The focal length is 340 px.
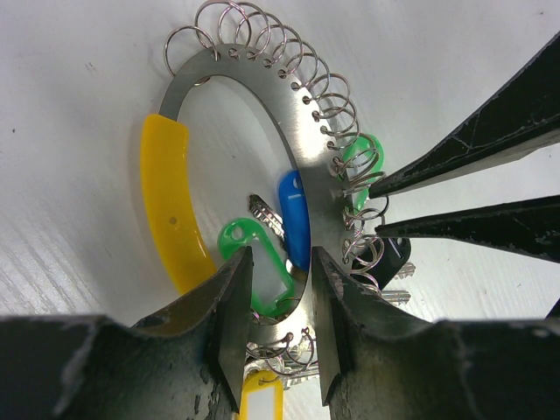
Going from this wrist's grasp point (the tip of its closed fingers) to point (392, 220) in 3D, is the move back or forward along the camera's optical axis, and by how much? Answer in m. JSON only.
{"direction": "forward", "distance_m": 0.041}

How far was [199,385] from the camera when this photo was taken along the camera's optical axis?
6.0 centimetres

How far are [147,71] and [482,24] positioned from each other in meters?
0.218

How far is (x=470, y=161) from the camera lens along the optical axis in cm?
10.9

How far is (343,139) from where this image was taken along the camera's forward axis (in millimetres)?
168

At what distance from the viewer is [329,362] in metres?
0.086

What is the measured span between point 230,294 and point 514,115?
0.093 meters

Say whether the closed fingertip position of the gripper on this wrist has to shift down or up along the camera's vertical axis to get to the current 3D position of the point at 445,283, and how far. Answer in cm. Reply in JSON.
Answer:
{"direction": "down", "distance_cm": 2.7}

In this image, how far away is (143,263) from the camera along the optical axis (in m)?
0.132

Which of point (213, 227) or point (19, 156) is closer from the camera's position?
point (19, 156)

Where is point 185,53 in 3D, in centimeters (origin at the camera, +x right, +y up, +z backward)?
(-4.1, 6.3, -13.8)

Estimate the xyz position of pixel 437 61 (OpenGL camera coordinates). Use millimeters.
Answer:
(92, 90, -205)

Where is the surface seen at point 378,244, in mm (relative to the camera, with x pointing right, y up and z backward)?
(48, -18, -177)

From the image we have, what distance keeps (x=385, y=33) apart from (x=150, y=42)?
12.5cm

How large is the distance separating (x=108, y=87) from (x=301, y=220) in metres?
0.094

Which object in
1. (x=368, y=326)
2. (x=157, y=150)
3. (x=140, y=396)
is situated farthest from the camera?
(x=157, y=150)

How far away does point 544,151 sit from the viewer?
0.855 feet

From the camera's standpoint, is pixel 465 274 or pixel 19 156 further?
pixel 465 274

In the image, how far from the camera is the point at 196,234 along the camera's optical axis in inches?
5.17

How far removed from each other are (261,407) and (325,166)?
0.115m

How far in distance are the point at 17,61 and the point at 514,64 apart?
29.1 centimetres

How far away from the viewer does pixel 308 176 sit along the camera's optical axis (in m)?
0.158

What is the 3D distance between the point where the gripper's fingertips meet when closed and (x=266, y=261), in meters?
0.009

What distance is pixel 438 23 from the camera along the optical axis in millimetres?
206

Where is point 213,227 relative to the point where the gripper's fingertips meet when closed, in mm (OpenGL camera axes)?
(-28, 12, 5)

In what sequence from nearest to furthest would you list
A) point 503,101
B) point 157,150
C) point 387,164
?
point 503,101
point 157,150
point 387,164

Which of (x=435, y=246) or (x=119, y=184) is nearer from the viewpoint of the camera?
(x=119, y=184)
